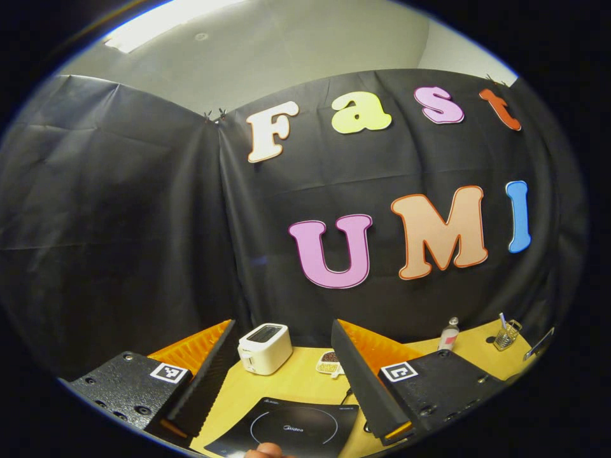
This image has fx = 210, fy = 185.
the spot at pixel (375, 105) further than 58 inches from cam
Nope
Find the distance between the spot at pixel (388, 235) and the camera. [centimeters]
64 centimeters
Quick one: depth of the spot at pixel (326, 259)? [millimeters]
715 millimeters
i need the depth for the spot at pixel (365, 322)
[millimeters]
649 millimeters
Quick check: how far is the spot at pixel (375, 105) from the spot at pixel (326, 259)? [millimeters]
728 millimeters
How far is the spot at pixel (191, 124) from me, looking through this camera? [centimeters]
75 centimeters
